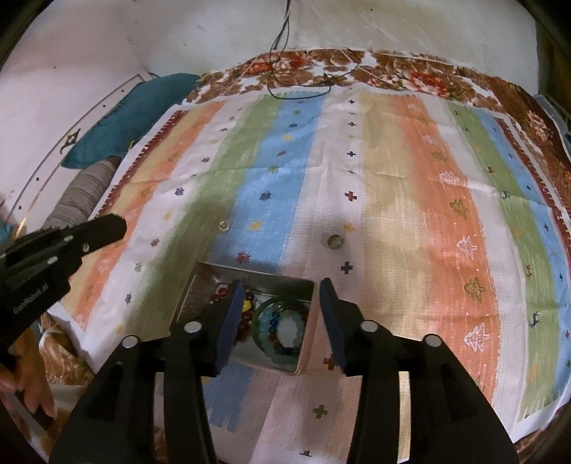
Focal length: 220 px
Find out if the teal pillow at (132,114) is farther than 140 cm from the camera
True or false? false
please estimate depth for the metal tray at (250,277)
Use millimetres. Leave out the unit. 230
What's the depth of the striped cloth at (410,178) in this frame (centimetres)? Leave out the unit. 31.7
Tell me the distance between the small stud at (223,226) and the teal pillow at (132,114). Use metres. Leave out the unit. 0.726
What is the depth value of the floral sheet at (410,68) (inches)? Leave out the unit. 20.7
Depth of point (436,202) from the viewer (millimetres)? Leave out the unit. 283
